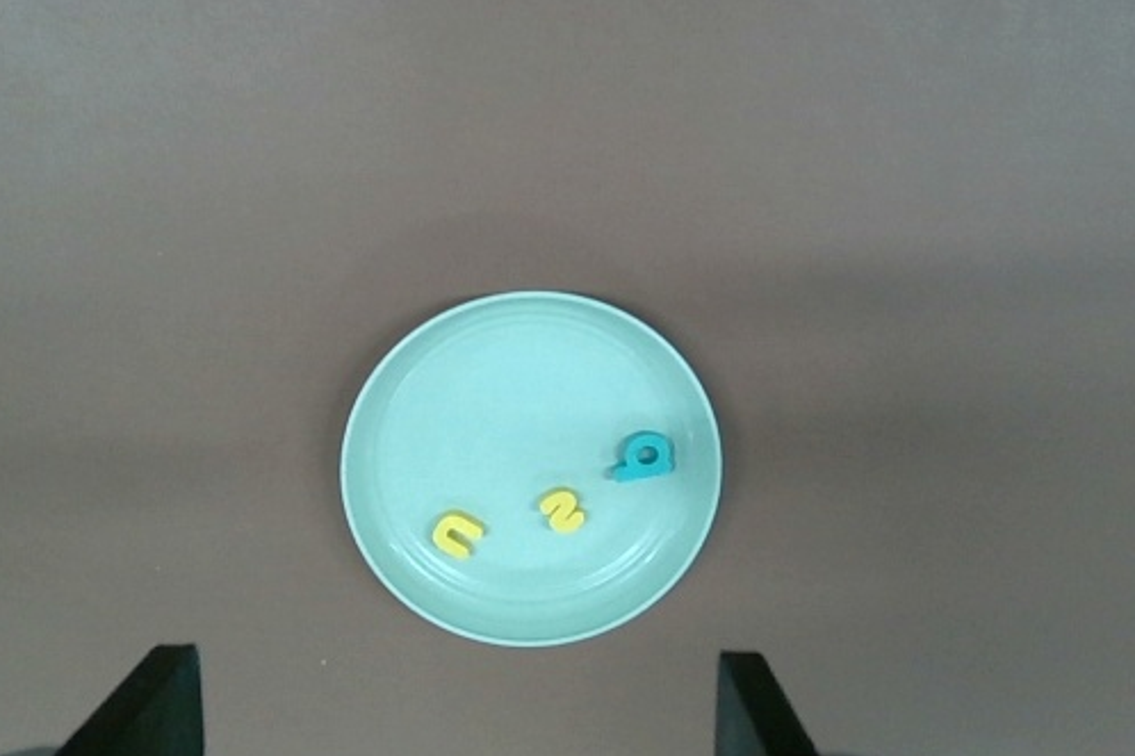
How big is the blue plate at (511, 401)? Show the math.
True span: about 19.7 cm
Opposite edges: (343, 469), (721, 469)
Apparent span = 721 - 343 = 378 px
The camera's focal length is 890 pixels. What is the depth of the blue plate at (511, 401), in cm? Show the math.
Depth = focal length * true span / apparent span = 890 * 19.7 / 378 = 46.4 cm
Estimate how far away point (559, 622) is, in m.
0.488
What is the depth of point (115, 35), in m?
0.425
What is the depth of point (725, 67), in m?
0.433
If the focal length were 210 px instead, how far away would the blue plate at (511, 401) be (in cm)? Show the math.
Depth = focal length * true span / apparent span = 210 * 19.7 / 378 = 10.9 cm
